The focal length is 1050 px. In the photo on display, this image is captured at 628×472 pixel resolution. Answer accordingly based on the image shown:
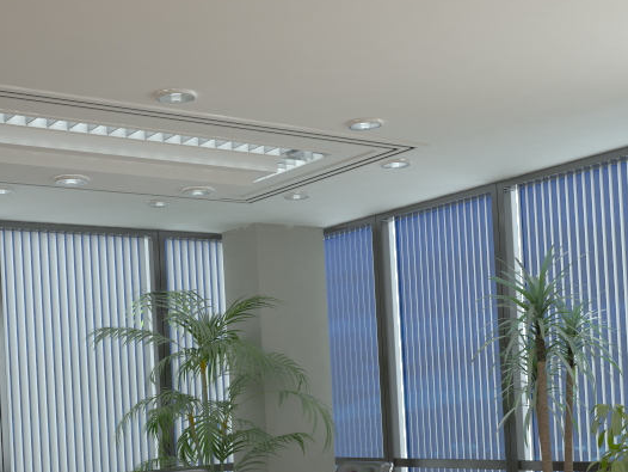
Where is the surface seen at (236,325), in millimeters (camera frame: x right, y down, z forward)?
(-744, 863, 10147)

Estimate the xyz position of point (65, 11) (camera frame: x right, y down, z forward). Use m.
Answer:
(-1.05, -0.94, 4.63)

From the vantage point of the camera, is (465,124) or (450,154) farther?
(450,154)

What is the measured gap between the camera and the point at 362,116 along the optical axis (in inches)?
257

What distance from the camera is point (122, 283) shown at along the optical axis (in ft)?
32.4

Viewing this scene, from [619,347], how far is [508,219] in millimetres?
1456

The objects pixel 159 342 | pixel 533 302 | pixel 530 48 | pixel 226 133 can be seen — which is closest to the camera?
pixel 530 48

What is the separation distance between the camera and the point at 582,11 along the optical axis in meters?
4.99

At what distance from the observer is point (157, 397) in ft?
29.3

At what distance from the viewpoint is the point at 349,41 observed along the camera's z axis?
5203 mm

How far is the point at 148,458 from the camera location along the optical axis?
9781 millimetres

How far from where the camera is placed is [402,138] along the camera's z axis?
711 centimetres

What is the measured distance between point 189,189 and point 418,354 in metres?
3.15

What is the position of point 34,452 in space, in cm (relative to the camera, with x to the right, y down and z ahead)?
(-246, 189, 906)

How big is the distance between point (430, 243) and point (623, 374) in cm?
236

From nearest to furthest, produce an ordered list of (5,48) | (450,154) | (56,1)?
1. (56,1)
2. (5,48)
3. (450,154)

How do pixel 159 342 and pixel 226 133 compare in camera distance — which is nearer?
pixel 226 133

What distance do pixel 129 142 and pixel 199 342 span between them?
2842 mm

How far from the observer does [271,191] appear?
28.1ft

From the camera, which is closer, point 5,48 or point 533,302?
point 5,48

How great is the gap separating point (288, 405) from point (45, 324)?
2.35 metres

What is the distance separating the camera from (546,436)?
7095 millimetres

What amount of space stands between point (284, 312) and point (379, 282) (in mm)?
949
